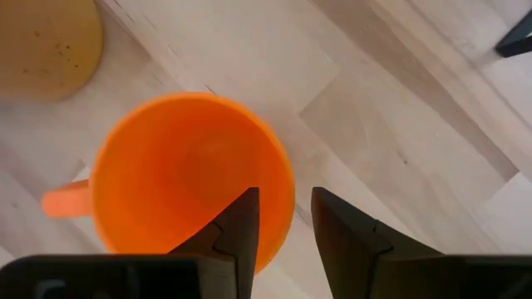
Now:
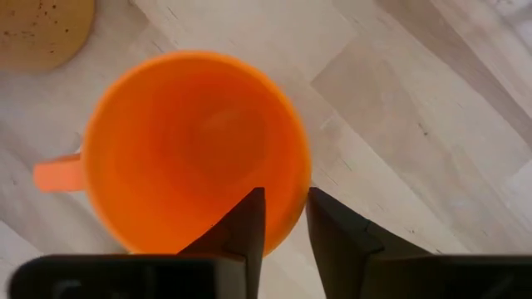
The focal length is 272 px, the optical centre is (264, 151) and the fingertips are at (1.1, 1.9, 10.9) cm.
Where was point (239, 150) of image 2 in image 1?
[231, 177]
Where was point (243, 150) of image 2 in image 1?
[235, 177]
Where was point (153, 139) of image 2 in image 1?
[152, 166]
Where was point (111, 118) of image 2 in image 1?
[117, 149]
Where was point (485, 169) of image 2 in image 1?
[461, 195]
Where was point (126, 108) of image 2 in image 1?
[130, 139]
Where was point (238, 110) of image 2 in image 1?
[231, 140]
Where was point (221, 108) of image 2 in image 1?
[215, 137]
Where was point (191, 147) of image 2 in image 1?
[186, 173]
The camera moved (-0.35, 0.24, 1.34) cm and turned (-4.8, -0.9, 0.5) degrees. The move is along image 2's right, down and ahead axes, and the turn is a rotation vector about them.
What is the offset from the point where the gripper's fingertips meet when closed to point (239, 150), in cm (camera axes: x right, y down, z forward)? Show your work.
Same point in image 1: (231, 177)
Lens distortion: small
With the camera's turn undone = (231, 177) rotated by (4.8, 0.9, -0.5) degrees = (236, 154)
Disparity in y = 154 - 150 = 4 px, too small to triangulate
Estimated depth ≈ 17.6 cm
Right of the camera = (x - centre x) × depth / focal length = (239 - 264) × 17.6 / 272 = -1.6 cm
Down from the camera = (y - centre y) × depth / focal length = (150 - 151) × 17.6 / 272 = -0.1 cm
From the fingertips = (right, down, depth) - fingertips = (-1.6, -0.1, 17.6) - (1.1, 1.9, 10.9) = (-2.7, -2.0, 6.7) cm
Would closing now pinch that exact spot? no
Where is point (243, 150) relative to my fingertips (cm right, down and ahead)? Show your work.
Same point in image 1: (235, 177)
Lens distortion: small
With the camera's turn undone = (235, 177) rotated by (4.8, 0.9, -0.5) degrees = (240, 154)
Disparity in y = 154 - 150 = 4 px, too small to triangulate
Estimated depth ≈ 17.6 cm
Right of the camera = (x - centre x) × depth / focal length = (243 - 264) × 17.6 / 272 = -1.4 cm
Down from the camera = (y - centre y) × depth / focal length = (150 - 151) × 17.6 / 272 = -0.1 cm
From the fingertips = (right, down, depth) - fingertips = (-1.4, -0.1, 17.6) - (1.1, 1.9, 10.9) = (-2.5, -2.0, 6.7) cm
Would closing now pinch that exact spot? no
